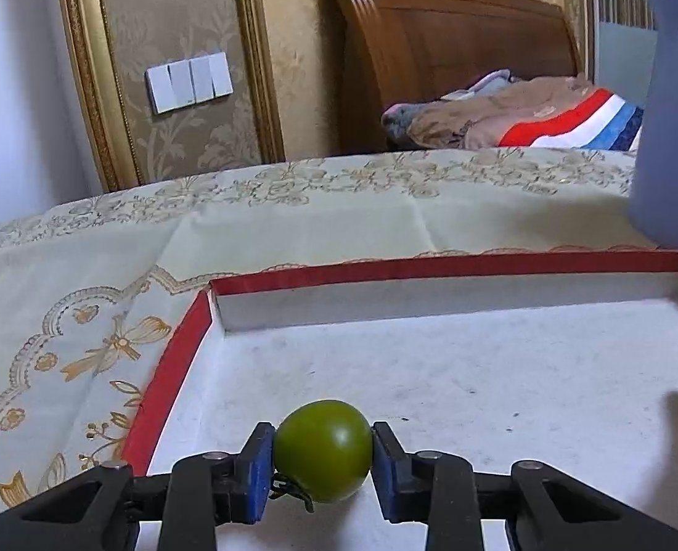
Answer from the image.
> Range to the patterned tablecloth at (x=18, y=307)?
I'd say 31.3 centimeters.
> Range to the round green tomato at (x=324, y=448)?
I'd say 13.1 centimeters.
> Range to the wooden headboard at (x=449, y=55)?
I'd say 127.1 centimeters.
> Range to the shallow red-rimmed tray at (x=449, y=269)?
I'd say 24.6 centimeters.
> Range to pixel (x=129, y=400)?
I'd say 21.4 centimeters.
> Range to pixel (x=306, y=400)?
I'd say 20.9 centimeters.
